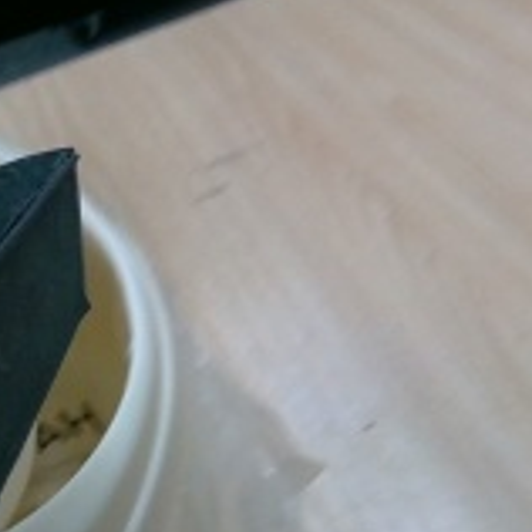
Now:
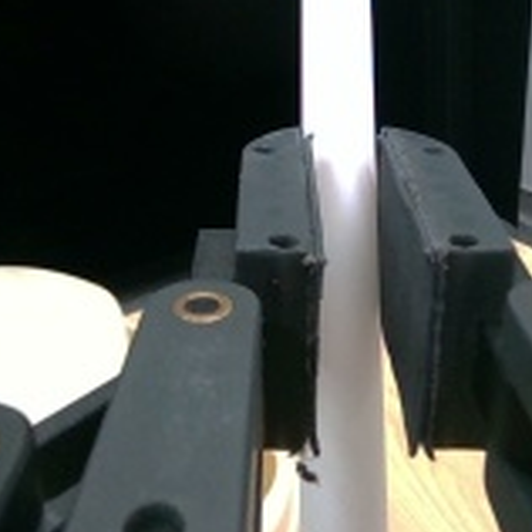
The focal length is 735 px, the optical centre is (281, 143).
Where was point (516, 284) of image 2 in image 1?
on the gripper
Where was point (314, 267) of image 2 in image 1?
on the gripper
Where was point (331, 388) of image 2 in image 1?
moved
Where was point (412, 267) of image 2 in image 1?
on the gripper
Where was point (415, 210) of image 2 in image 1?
on the gripper
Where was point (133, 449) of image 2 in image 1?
on the gripper
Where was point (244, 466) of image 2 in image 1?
on the gripper
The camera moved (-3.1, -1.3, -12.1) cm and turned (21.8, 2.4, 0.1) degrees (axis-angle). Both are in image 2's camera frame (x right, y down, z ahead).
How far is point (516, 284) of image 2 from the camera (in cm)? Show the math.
In image 1: it moves with the camera, so can't triangulate
Estimated depth ≈ 7.4 cm
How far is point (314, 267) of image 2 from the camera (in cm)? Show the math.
In image 1: it moves with the camera, so can't triangulate
Estimated depth ≈ 7.2 cm
